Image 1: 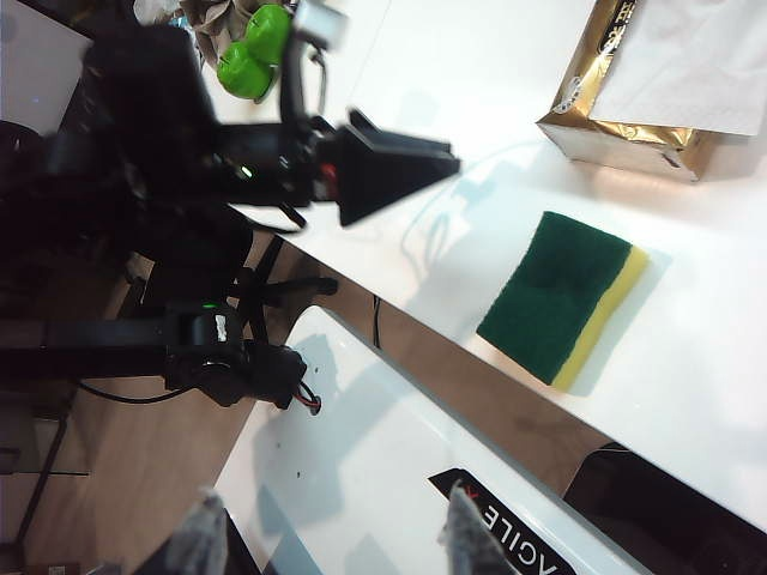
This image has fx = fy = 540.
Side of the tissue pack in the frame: right.
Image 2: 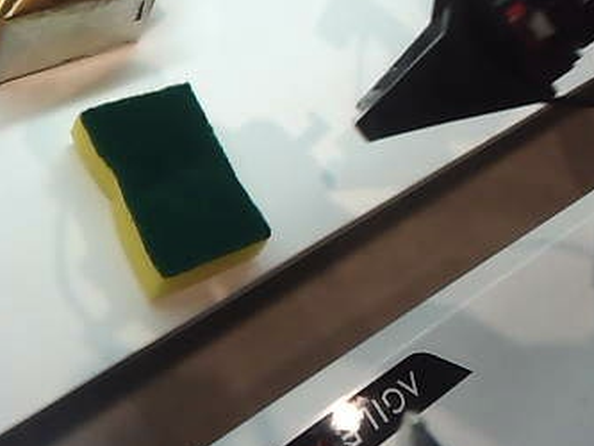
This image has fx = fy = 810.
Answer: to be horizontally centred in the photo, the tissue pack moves right.
